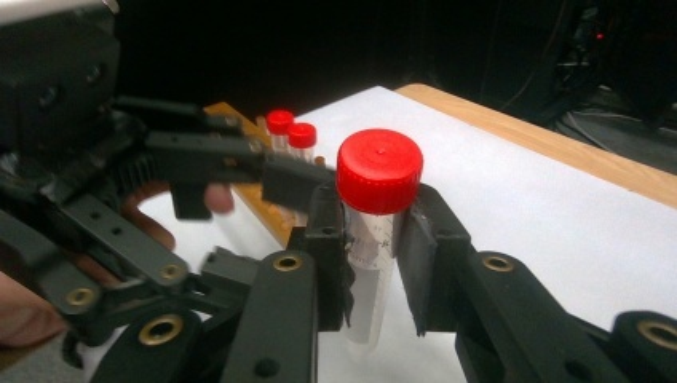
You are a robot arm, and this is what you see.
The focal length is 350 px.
Please work out how wide the red cap at pixel x=379, y=166 is. In inches, please. Number only.
0.6
Please report the distance between the lens and the red cap at pixel x=379, y=166. In inches, please. Number only.
2.6
